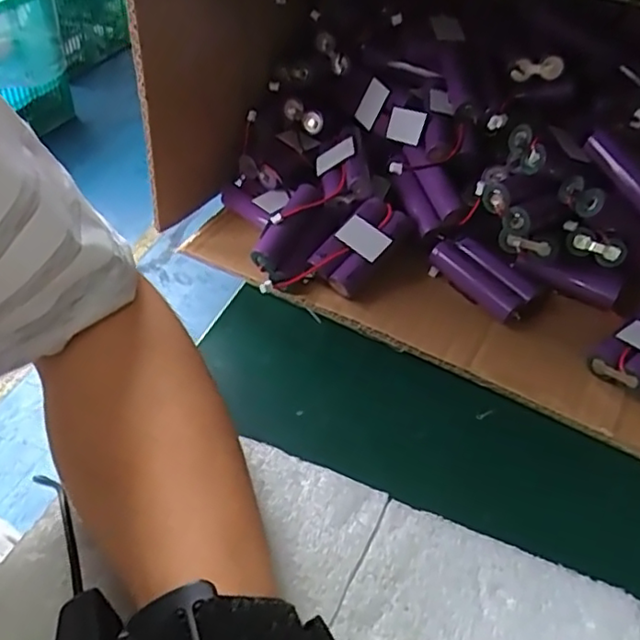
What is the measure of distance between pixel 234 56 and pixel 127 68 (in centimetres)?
189.1

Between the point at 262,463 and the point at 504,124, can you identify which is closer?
the point at 262,463

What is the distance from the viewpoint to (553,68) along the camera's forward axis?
38.9cm

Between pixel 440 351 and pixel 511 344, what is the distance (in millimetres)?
45

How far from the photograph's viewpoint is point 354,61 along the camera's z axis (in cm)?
44.5

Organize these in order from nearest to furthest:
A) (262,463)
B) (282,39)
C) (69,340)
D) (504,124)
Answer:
(69,340) → (262,463) → (504,124) → (282,39)

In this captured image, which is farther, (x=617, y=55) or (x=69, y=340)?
(x=617, y=55)

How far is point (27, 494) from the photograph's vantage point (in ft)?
1.353

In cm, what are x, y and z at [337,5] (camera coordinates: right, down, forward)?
(1.2, -22.1, 43.0)

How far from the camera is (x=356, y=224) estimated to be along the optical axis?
0.384m

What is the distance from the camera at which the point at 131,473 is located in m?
0.233

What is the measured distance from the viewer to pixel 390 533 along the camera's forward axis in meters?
0.279

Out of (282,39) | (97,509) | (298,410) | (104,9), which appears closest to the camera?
(97,509)

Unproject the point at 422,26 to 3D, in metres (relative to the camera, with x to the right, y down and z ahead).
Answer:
(0.067, -0.192, 0.400)

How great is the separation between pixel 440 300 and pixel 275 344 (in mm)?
108

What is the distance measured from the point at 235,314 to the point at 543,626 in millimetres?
233

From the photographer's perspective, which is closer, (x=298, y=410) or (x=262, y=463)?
(x=262, y=463)

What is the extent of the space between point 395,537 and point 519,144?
0.789 feet

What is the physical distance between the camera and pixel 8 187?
22.8 centimetres

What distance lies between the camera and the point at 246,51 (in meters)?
0.426

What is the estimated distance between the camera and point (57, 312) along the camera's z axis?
0.262 metres

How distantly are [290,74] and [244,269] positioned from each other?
0.498 feet

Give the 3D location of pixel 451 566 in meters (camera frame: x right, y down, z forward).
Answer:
(0.057, 0.108, 0.270)
